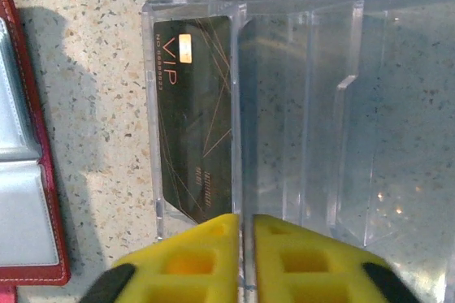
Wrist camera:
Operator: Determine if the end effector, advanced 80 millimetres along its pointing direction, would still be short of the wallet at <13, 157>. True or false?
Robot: false
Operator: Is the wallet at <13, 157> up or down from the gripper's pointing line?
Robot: down
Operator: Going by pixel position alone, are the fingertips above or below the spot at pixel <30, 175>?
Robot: below
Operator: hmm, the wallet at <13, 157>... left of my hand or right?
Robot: left
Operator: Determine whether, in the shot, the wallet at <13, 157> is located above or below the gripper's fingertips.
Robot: above
